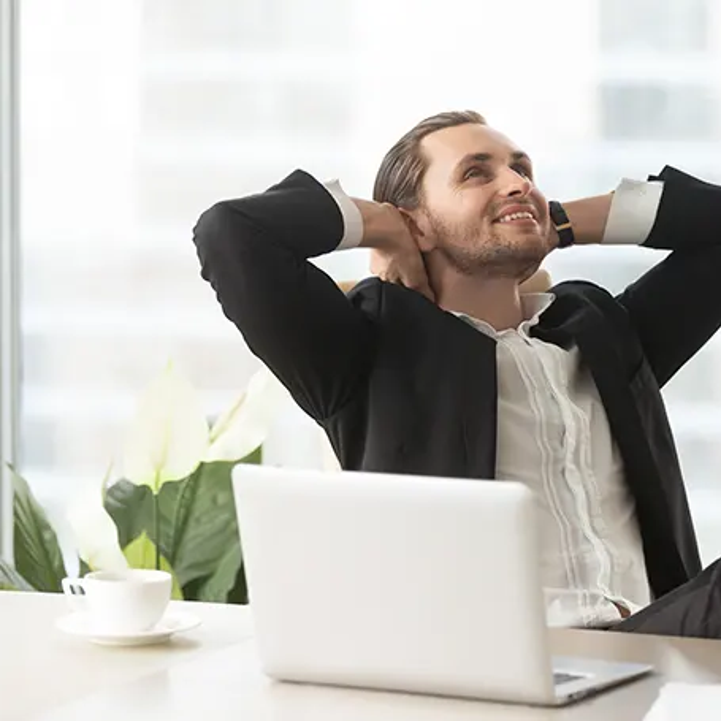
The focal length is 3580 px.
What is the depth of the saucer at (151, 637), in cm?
386.9
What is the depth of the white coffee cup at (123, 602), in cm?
387.9
